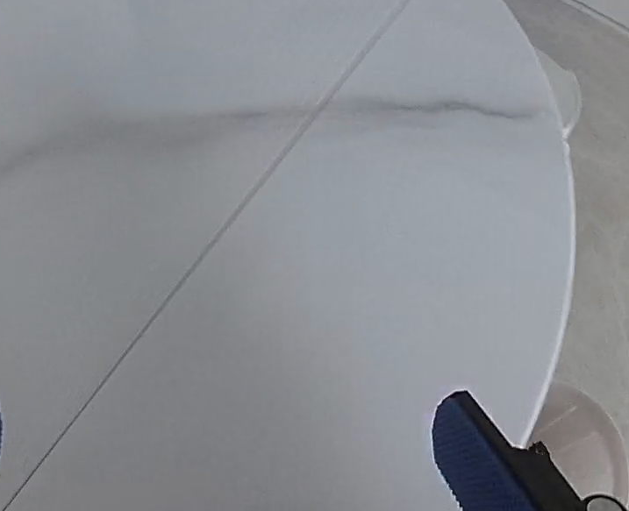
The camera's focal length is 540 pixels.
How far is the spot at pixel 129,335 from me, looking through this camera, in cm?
33.6
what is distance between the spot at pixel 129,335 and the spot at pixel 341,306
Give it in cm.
14.0
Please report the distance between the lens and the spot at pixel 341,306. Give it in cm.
35.5
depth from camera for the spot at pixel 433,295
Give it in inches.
14.3
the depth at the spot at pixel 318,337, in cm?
34.4
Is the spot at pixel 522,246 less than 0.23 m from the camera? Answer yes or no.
no
